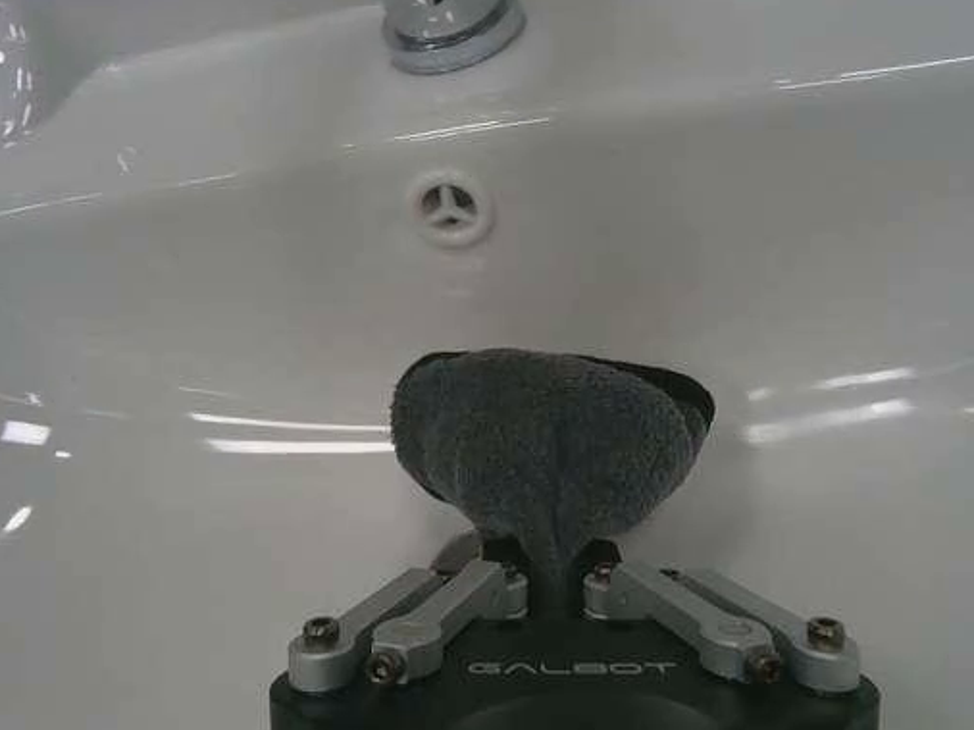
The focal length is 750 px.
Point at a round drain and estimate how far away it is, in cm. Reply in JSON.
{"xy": [451, 207], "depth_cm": 25.2}
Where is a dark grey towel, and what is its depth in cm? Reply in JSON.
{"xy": [559, 451], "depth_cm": 16.7}
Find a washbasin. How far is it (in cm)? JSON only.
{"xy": [801, 162], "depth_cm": 22.2}
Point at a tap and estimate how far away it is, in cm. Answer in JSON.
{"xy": [451, 4], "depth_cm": 24.7}
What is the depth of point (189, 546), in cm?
29.2
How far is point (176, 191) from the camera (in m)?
0.266
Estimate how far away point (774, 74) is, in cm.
22.1
